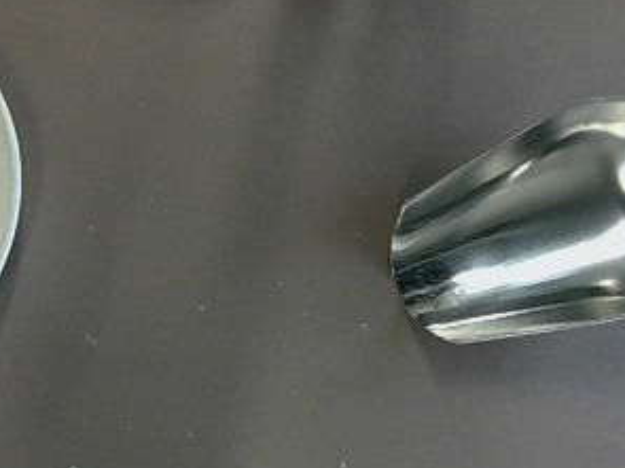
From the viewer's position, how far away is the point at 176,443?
1.435 ft

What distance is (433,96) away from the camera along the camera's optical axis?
47.3cm

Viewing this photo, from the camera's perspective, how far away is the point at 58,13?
0.481 meters

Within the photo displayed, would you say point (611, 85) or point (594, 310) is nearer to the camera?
point (594, 310)

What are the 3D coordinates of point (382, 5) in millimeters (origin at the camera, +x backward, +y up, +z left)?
(-482, 113, -34)

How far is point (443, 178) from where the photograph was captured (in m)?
0.464

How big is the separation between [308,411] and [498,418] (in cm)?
8.6

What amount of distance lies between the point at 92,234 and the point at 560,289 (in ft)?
0.705

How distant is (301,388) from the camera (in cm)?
44.3

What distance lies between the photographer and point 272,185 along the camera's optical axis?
46.3 cm

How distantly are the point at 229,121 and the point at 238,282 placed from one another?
78mm

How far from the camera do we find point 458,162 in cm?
46.6

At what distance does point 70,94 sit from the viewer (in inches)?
18.58

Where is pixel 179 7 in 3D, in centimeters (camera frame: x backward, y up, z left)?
(-48.1, 11.1, 6.5)

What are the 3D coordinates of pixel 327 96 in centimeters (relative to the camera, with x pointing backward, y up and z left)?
(-47.2, 6.6, -0.7)

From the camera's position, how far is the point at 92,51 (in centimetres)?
47.6

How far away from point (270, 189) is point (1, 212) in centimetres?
12.4

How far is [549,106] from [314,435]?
0.633 feet

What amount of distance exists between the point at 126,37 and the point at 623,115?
237mm

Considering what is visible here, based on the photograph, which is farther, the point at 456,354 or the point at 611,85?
the point at 611,85
